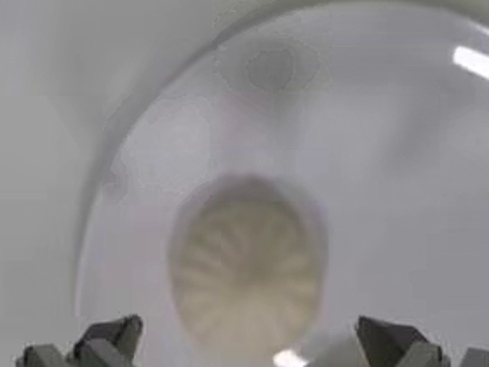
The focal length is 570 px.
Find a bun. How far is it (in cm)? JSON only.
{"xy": [247, 263], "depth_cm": 27.3}
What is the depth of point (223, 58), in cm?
29.8
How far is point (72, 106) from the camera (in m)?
0.318
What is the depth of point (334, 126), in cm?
31.6
